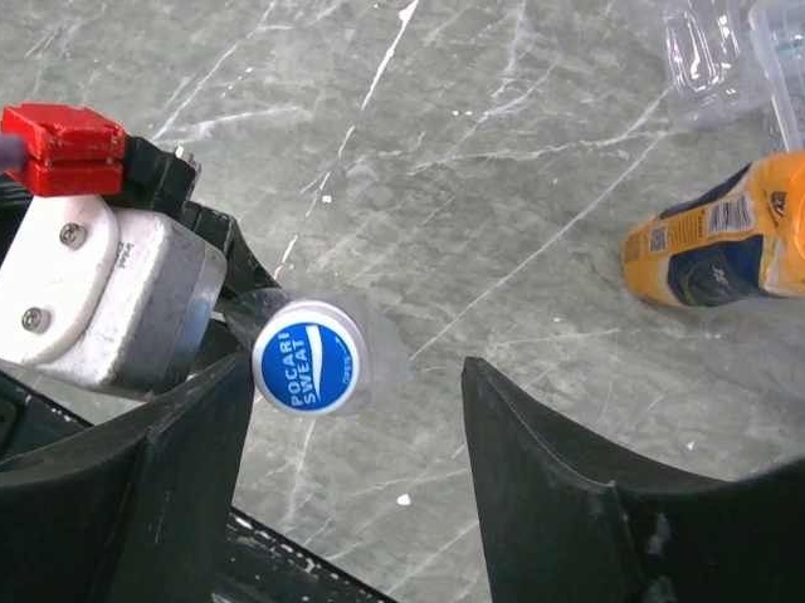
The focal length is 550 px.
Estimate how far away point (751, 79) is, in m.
0.394
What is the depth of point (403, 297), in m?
0.430
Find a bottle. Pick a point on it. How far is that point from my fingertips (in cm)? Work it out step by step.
Where the fingertips would meet: at (354, 367), depth ~ 14.9 cm
Bottle: at (790, 231), depth ~ 22.5 cm
Ahead = object depth - fingertip depth = 22.5 - 14.9 = 7.6 cm
Right of the fingertips ~ 17.8 cm
Down from the fingertips ~ -4.7 cm
Total distance = sqrt(ahead**2 + right**2 + down**2) = sqrt(7.6**2 + 17.8**2 + (-4.7)**2) = 19.9 cm
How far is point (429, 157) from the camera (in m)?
0.431
